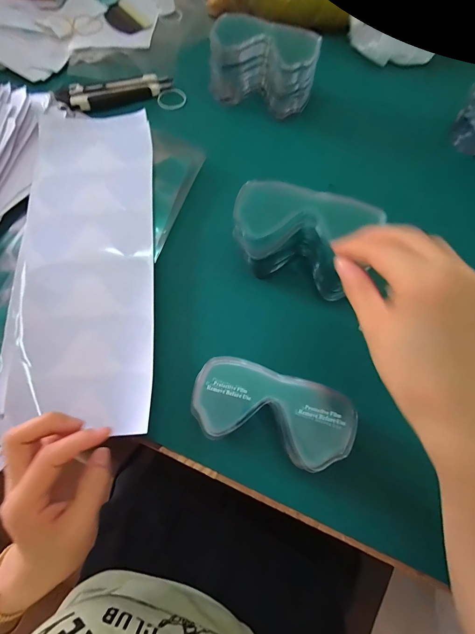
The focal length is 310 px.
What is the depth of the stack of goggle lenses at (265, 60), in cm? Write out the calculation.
Edge pixels: (209, 46), (315, 72)
Real size ≈ 14.6 cm
Size in the image = √((315 - 209)² + (72 - 46)²) = 109 px
Distance from the camera = focal length · real size / size in the image = 310 · 14.6 / 109 = 41.5 cm
